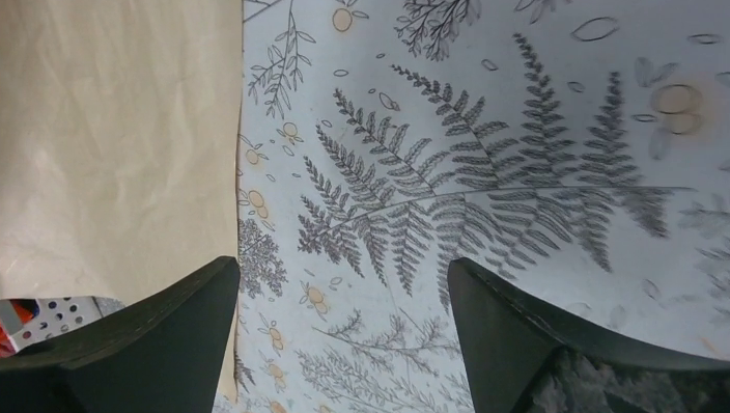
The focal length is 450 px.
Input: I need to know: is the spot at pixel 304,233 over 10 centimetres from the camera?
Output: Yes
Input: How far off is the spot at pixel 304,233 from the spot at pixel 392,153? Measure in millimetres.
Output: They're about 73 millimetres apart.
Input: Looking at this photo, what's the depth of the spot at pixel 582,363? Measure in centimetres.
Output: The depth is 7 centimetres.
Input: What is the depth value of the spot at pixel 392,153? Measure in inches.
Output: Close to 7 inches.
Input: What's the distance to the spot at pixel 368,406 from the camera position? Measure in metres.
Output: The camera is 0.25 metres from the spot at pixel 368,406.
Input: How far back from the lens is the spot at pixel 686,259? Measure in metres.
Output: 0.13 metres from the camera.
